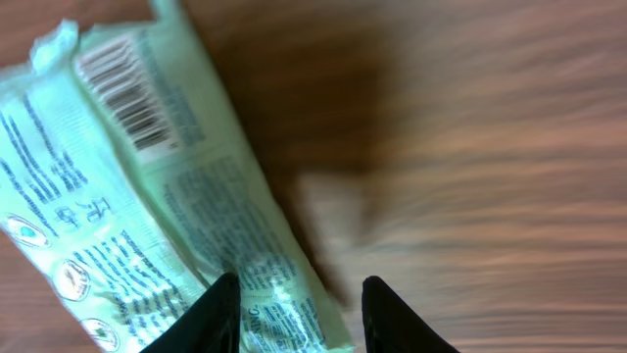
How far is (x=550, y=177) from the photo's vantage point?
9.9 cm

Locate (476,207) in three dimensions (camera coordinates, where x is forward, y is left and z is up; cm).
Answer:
(10.4, -5.5, -1.1)

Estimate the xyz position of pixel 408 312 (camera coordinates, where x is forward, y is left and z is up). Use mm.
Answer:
(70, -21, -30)

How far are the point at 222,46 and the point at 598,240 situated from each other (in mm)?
137

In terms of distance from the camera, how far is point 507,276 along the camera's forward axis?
114 mm

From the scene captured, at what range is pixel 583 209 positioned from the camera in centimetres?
10.3

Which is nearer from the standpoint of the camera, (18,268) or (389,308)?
(389,308)

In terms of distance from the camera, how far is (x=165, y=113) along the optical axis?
0.245ft

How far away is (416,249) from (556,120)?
5.8 cm

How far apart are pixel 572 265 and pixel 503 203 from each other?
3.7 centimetres

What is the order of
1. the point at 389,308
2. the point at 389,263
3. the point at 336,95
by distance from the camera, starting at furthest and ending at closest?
the point at 389,263 > the point at 336,95 > the point at 389,308

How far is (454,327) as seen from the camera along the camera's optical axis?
0.124 meters

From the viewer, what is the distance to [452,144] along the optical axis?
97 millimetres

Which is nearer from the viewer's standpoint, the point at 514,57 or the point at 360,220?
the point at 514,57

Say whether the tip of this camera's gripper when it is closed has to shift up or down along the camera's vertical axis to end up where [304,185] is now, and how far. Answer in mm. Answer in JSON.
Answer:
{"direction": "up", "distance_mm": 31}

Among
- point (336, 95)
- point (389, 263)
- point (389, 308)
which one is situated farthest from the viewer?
point (389, 263)

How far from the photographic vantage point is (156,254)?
88mm

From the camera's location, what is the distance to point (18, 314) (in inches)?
5.35

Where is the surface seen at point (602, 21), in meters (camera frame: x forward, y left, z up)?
(0.083, -0.076, 0.040)

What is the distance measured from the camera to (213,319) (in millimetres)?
68

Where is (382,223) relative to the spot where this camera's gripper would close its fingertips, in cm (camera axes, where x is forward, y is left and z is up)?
(1.4, -2.5, 1.8)

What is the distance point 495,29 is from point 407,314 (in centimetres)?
7.7

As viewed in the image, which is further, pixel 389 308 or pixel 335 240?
pixel 335 240

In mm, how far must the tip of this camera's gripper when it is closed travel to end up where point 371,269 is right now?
31

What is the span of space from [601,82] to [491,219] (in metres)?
0.049

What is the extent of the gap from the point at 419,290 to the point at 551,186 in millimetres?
56

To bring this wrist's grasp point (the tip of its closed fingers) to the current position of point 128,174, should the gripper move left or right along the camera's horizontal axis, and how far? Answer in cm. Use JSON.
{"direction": "left", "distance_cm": 4.6}
